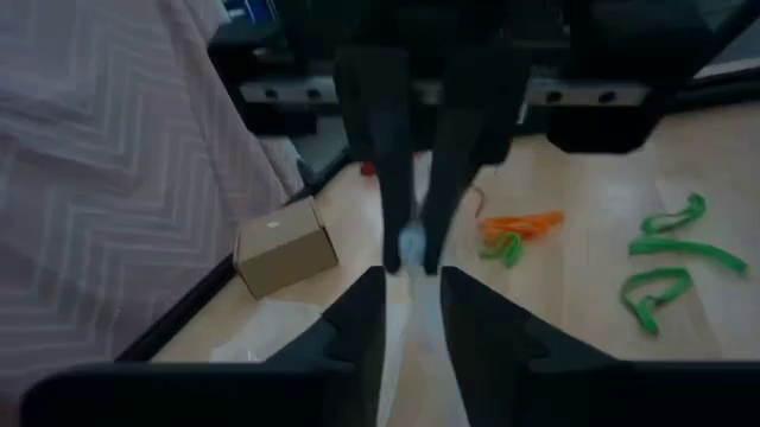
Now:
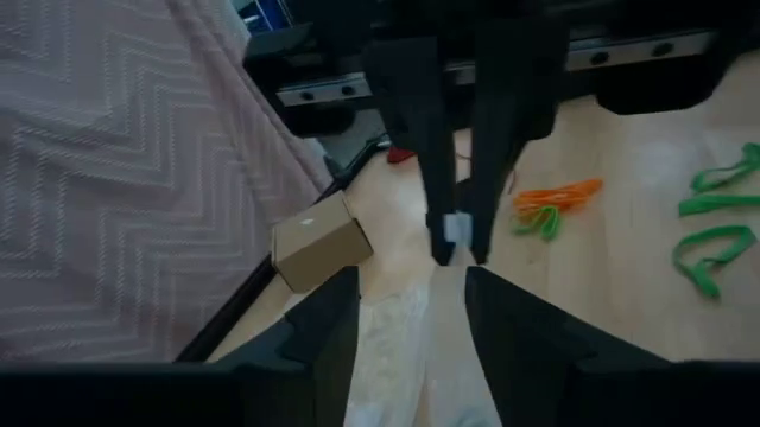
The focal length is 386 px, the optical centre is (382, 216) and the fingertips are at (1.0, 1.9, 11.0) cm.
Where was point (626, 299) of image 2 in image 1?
[577, 329]
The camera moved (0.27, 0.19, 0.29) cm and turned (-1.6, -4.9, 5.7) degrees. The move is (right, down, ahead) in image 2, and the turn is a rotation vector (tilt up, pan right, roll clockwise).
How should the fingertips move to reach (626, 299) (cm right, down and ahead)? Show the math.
Same point in image 1: (577, 329)
Lens distortion: small
Corrected for the turn = (577, 329) rotated by (1.6, 4.9, -5.7) degrees = (629, 300)
Shift in x = 629 - 626 = 3 px, too small to triangulate
Depth ≈ 25.6 cm
Right of the camera ≈ 16.4 cm
Down from the camera ≈ 5.6 cm
Offset = (right, down, depth) - fingertips = (16.4, 5.6, 25.6) - (1.0, 1.9, 11.0) = (15.4, 3.7, 14.6) cm
If I closed now, would that point be between the fingertips? no
